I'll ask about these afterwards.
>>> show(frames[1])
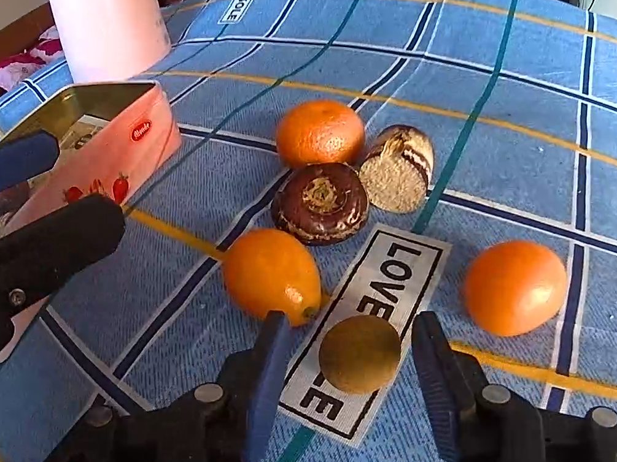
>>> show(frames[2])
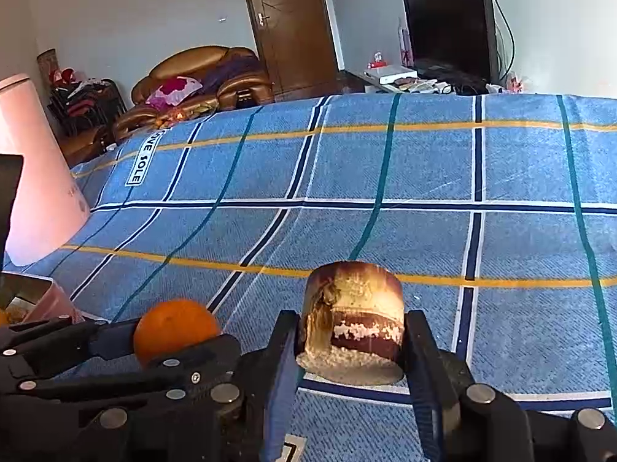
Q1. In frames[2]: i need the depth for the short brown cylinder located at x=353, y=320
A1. 0.102m

